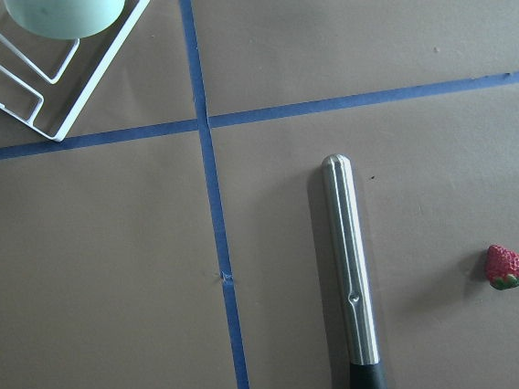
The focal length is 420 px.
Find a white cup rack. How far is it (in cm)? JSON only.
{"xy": [40, 84], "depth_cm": 35.5}
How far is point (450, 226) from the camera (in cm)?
36.4
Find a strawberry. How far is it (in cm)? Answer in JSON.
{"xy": [502, 267], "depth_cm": 34.2}
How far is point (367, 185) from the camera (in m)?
0.363
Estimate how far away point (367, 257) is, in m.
0.364
